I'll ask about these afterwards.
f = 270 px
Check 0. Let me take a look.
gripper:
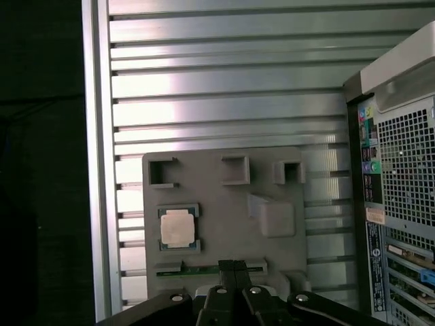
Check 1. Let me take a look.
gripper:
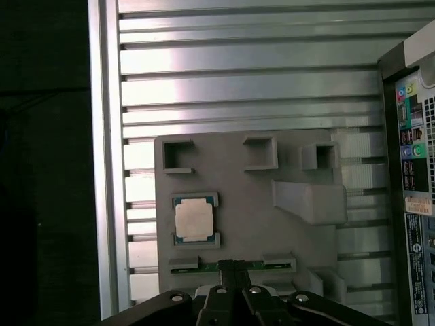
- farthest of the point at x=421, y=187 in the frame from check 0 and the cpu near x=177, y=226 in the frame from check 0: The cpu near x=177, y=226 in the frame from check 0
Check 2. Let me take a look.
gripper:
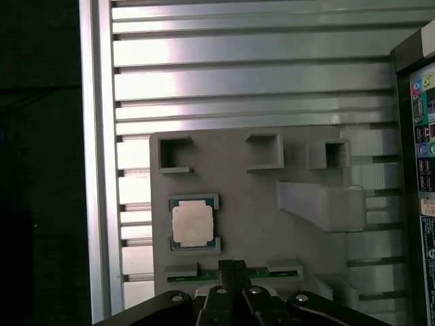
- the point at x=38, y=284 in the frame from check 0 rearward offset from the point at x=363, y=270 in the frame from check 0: 0.81 m
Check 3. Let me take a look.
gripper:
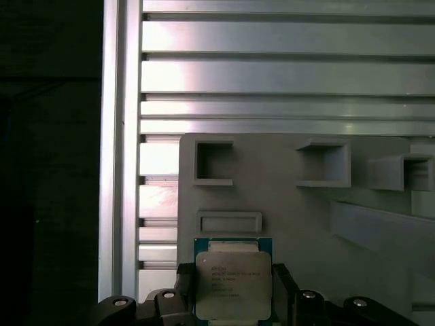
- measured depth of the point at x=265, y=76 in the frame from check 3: 0.26 m
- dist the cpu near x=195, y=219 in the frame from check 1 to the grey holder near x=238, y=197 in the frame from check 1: 0.06 m
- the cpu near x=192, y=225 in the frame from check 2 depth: 0.29 m
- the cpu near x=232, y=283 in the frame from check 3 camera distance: 0.15 m
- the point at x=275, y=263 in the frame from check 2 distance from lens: 0.29 m
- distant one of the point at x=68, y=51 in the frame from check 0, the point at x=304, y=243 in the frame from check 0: The point at x=68, y=51 in the frame from check 0
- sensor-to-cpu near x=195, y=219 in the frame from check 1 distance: 0.31 m
